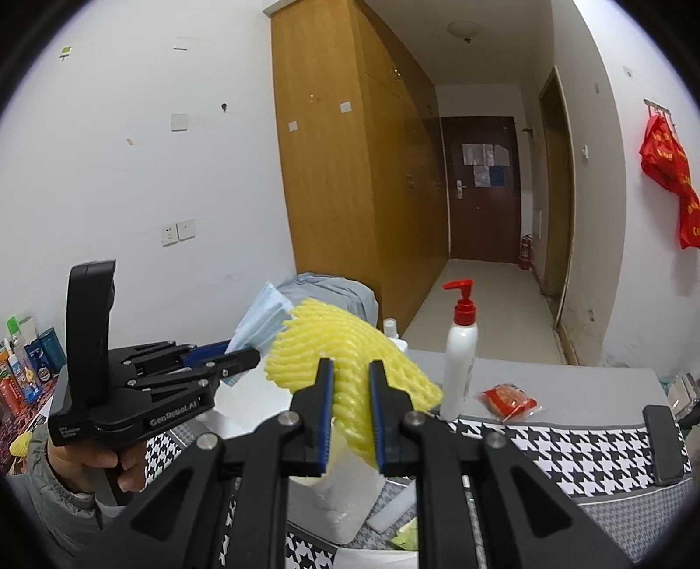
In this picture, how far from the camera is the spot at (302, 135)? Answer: 1.34 meters
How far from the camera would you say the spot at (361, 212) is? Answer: 1.38 meters
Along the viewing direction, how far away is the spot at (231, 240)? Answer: 1.26 meters
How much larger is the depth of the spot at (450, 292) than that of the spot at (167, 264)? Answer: 1.63 meters
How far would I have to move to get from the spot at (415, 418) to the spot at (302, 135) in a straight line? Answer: 1.63 meters
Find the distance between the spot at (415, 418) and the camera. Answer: 0.08 meters
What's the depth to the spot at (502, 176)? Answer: 2.86 meters
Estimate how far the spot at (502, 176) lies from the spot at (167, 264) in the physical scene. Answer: 3.68 meters
